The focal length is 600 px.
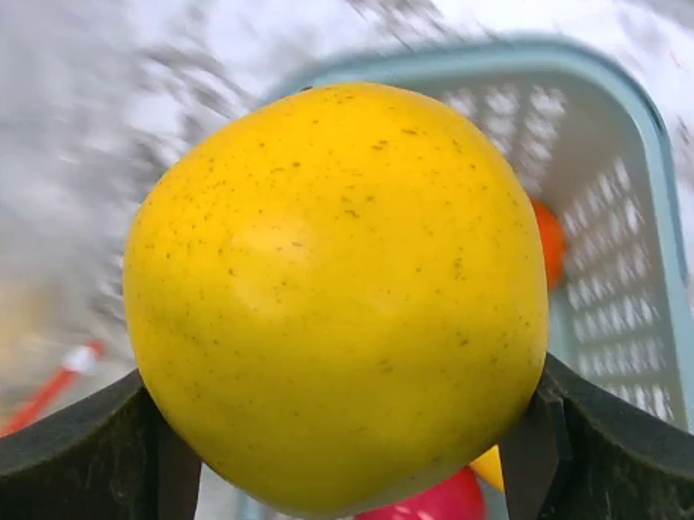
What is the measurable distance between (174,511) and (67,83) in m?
0.50

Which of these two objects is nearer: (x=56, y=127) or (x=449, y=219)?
(x=449, y=219)

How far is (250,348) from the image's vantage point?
0.08 metres

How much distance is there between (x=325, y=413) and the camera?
0.09 meters

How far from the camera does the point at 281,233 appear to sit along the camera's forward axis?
0.08m

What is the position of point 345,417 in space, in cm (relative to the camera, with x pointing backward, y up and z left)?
(-8.5, -2.3, 0.0)

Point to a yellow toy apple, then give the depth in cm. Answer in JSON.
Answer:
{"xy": [336, 295], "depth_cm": 8.2}

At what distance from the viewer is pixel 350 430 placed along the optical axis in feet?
0.28

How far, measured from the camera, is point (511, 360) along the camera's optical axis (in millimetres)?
93

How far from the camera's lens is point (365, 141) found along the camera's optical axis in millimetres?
90

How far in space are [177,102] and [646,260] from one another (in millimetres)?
383

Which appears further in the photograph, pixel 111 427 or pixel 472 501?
pixel 472 501

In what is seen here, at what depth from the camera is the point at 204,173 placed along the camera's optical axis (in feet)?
0.30

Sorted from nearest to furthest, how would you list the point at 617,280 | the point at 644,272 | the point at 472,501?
the point at 644,272 → the point at 617,280 → the point at 472,501

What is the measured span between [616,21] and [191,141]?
34.7cm

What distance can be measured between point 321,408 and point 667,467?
4.4 cm

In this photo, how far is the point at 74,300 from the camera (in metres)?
0.48

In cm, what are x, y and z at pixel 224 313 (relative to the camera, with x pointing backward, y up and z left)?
(-8.4, -0.7, 1.7)
